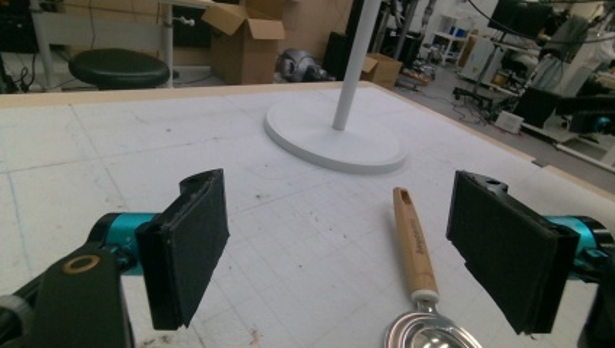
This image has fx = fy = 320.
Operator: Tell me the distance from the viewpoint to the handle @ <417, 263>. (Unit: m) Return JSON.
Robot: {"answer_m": 0.241}
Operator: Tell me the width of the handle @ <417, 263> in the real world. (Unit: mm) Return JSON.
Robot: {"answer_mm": 20}
